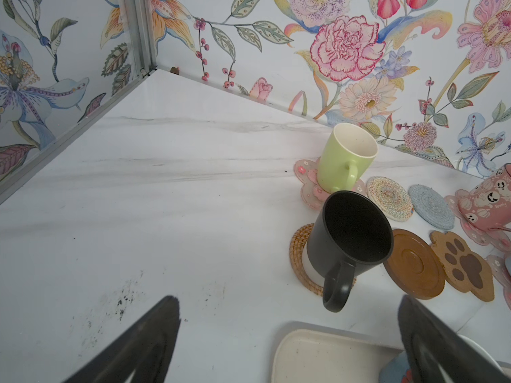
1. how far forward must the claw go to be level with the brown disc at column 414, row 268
8.2 inches.
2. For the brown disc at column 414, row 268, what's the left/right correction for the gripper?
Right 8.2 inches.
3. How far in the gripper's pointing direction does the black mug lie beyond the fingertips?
6.5 inches.
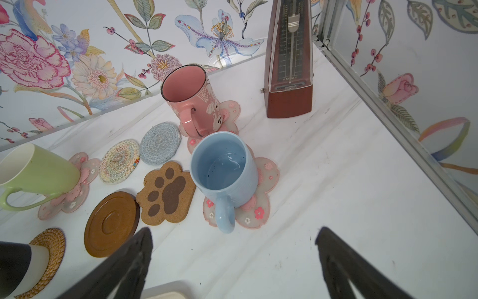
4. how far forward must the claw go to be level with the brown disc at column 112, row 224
6.4 inches.
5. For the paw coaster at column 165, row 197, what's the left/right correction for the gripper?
Left 5.0 inches.
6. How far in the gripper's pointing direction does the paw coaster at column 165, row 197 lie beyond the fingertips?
7.3 inches.
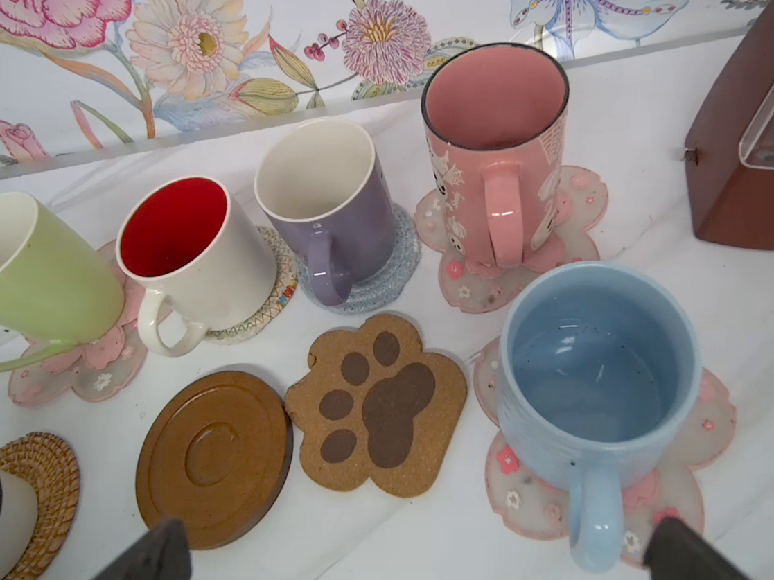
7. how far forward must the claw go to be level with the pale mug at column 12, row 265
8.6 inches.
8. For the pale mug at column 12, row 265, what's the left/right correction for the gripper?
Left 10.3 inches.
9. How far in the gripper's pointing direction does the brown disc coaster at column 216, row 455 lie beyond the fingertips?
6.9 inches.
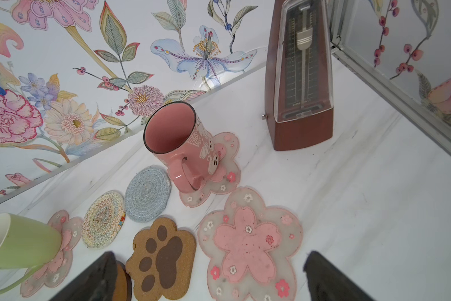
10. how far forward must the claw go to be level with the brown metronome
8.1 inches.
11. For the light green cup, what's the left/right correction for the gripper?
Left 12.7 inches.
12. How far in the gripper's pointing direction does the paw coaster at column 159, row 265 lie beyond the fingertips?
5.4 inches.
